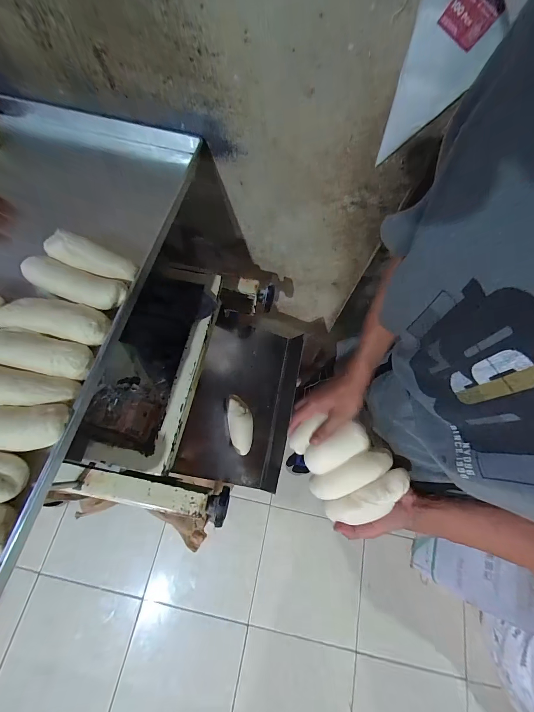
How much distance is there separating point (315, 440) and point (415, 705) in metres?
1.318

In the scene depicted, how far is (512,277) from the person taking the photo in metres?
0.204

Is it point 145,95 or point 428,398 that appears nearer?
point 428,398

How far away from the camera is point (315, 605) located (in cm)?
108.4

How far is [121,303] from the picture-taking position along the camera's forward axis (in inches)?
14.98

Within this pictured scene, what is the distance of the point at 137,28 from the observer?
1.242 feet

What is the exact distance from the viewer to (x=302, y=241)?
2.141 feet

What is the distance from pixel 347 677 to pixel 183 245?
4.978ft

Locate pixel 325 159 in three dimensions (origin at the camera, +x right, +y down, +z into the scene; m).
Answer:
(0.097, -0.324, 0.472)

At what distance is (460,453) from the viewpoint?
0.306m

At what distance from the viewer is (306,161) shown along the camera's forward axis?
1.558 ft

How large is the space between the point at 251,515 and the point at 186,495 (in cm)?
80.0

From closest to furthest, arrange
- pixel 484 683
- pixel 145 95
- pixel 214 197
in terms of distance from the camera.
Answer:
pixel 145 95 → pixel 214 197 → pixel 484 683

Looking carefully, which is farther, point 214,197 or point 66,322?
point 214,197

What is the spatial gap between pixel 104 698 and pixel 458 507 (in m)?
1.403

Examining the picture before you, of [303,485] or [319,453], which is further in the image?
[303,485]

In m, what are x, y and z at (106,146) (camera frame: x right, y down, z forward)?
(-0.297, -0.389, 0.530)

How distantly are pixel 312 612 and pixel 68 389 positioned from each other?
1.251 meters

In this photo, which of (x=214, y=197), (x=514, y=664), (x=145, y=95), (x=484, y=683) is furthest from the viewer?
(x=484, y=683)

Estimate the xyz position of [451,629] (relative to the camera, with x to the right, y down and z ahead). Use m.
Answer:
(0.698, 1.036, 1.083)

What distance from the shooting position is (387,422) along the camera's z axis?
438 millimetres

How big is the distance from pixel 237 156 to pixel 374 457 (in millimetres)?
557

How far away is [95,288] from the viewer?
370 millimetres
